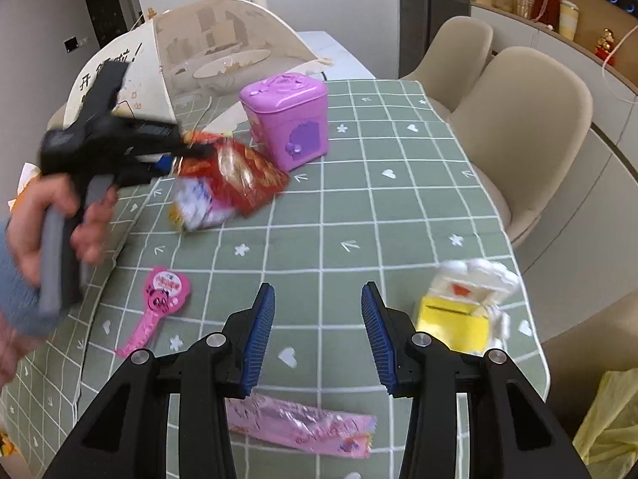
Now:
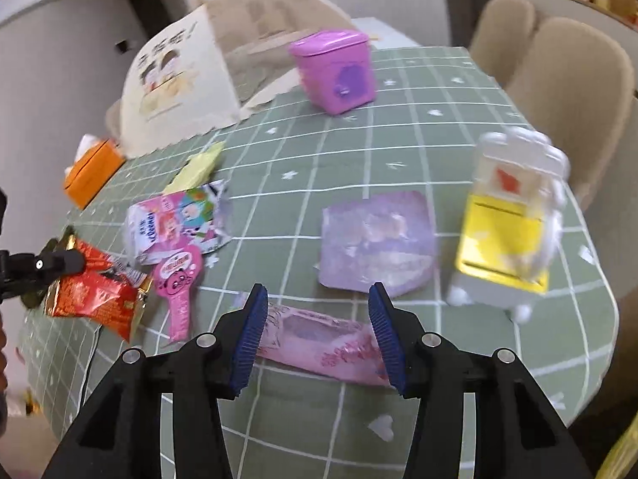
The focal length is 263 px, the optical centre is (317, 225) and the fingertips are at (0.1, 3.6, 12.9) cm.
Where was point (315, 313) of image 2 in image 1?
[287, 402]
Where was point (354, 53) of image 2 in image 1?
[309, 110]
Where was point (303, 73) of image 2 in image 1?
[254, 121]
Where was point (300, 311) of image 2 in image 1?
[274, 400]
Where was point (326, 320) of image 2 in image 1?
[297, 408]
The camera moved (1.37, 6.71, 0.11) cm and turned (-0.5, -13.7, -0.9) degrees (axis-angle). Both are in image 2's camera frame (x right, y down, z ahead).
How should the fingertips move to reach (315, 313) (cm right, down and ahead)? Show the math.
Same point in image 1: (287, 402)
Lens distortion: too large to triangulate
Depth ≈ 14.5 cm
Right of the camera = (x − centre x) × depth ÷ focal length = (315 − 317) × 14.5 ÷ 263 = -0.1 cm
Down from the camera = (y − centre y) × depth ÷ focal length = (313 − 225) × 14.5 ÷ 263 = 4.9 cm
From the fingertips = (right, down, depth) − fingertips = (-0.1, 4.9, 14.5) − (0.1, 3.6, 12.9) = (-0.2, 1.3, 1.6) cm
Between the fingers? maybe
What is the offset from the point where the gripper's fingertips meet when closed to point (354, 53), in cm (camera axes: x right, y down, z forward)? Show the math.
Same point in image 1: (309, 110)
Lens distortion: too large to triangulate
Depth ≈ 23.8 cm
Right of the camera ≈ 4.0 cm
Down from the camera ≈ -18.5 cm
From the fingertips = (right, down, depth) − fingertips = (4.0, -18.5, 23.8) − (0.1, 3.6, 12.9) = (3.9, -22.1, 10.9) cm
Between the fingers? no
